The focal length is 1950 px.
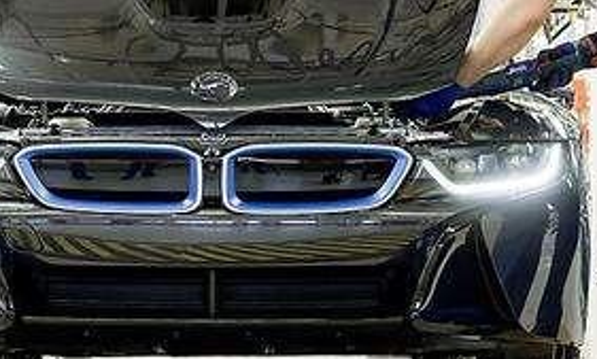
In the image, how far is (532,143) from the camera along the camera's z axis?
4.22 metres

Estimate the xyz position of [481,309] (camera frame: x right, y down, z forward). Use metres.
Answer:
(0.38, 0.27, 4.09)

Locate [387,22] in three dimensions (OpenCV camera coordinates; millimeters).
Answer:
(206, -363, 4497)

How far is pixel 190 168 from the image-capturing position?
4.06 m

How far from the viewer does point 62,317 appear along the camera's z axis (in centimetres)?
404

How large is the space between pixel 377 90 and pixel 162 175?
518mm

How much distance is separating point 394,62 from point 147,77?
0.55 m

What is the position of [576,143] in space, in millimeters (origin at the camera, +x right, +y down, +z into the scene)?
(612, -80, 4321)

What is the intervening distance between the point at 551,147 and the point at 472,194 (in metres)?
0.26

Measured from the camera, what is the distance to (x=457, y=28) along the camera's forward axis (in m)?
4.51

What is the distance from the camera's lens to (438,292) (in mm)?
4036

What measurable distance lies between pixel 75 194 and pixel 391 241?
67 centimetres

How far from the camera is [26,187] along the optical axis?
4.03 m

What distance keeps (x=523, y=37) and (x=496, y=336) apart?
0.67 metres

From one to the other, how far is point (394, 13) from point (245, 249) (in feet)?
2.71

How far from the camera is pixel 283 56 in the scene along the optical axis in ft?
14.4

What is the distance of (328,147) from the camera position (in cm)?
407

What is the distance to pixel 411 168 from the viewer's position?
4.09 metres
